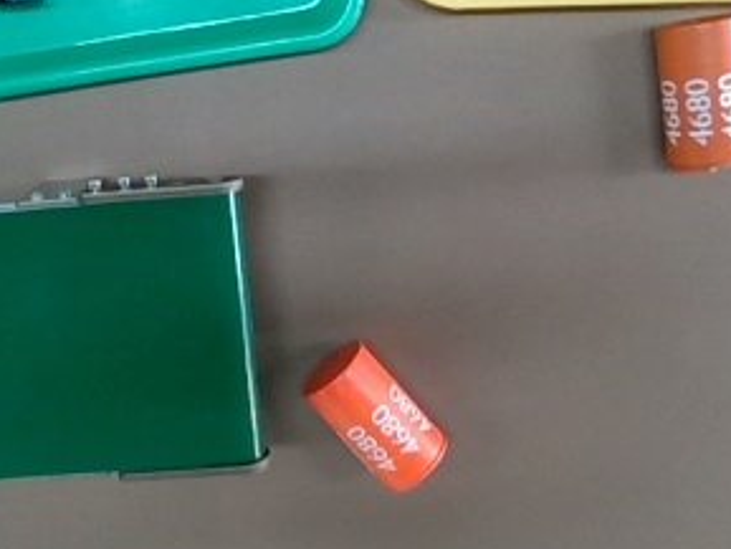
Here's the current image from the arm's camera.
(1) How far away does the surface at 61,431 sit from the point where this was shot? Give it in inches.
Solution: Estimated at 21 in.
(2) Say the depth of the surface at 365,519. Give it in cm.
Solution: The surface at 365,519 sits about 62 cm away.
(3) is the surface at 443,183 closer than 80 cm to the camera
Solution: yep
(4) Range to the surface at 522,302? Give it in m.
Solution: The surface at 522,302 sits about 0.59 m away.
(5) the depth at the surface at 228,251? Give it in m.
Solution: The camera is 0.50 m from the surface at 228,251.
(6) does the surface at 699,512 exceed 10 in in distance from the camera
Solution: yep
